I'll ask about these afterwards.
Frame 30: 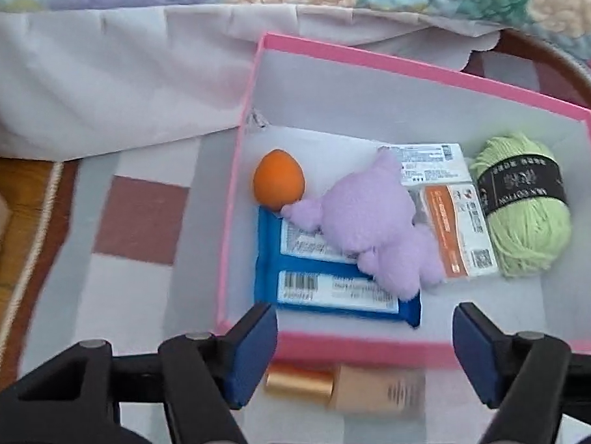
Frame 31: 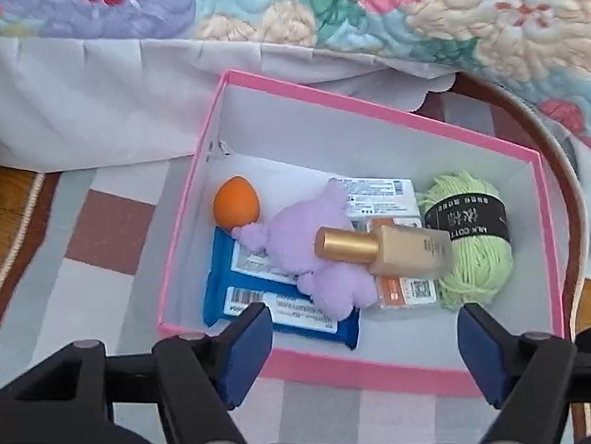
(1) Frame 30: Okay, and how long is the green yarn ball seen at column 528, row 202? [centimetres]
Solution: I'd put the green yarn ball seen at column 528, row 202 at 11.8 centimetres.
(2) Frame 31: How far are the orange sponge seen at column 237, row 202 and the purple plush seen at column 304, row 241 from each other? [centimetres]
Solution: About 6.5 centimetres.
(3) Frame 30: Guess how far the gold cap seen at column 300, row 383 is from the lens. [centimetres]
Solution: Its depth is about 30.2 centimetres.
